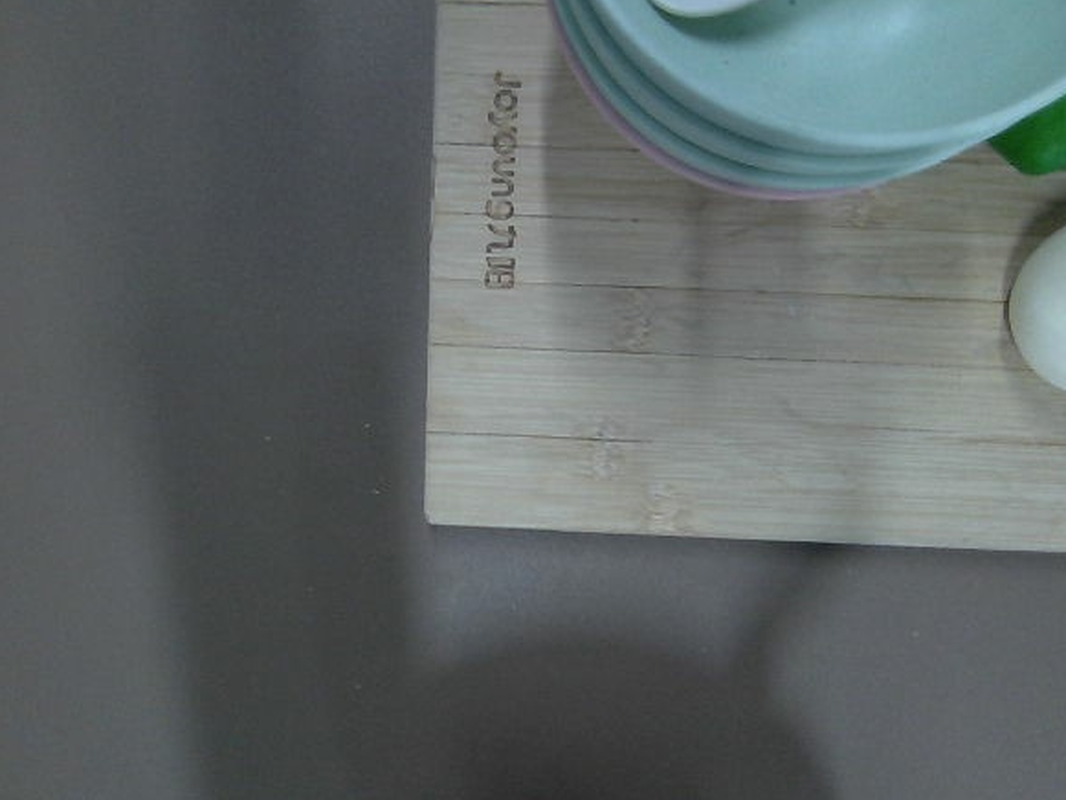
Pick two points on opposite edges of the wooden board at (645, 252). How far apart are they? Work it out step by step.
Physical size ≈ 19.5 cm
Edges: (434, 244), (1017, 268)
Size in pixels = √((1017 − 434)² + (268 − 244)²) = 583 px
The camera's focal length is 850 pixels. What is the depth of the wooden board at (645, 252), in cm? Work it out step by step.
Distance = focal length × physical size ÷ size in pixels = 850 × 19.5 ÷ 583 = 28.4 cm
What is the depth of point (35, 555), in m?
0.324
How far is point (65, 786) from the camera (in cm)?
33.6
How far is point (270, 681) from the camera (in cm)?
32.7
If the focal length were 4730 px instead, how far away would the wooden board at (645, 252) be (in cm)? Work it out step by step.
Distance = focal length × physical size ÷ size in pixels = 4730 × 19.5 ÷ 583 = 158.2 cm
